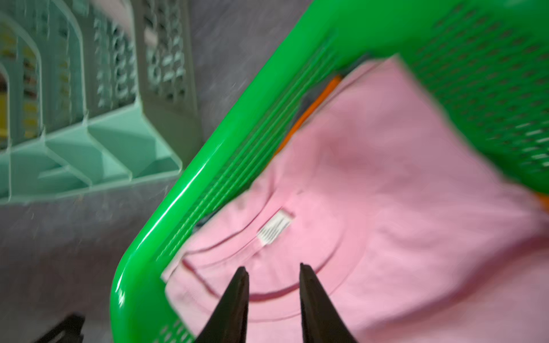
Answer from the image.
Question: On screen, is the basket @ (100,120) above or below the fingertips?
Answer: Above.

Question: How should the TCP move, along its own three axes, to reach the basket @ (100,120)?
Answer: Left: 187 millimetres, up: 38 millimetres, forward: 143 millimetres.

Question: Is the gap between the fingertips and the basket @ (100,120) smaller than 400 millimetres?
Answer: Yes.

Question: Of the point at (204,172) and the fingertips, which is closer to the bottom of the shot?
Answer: The fingertips.

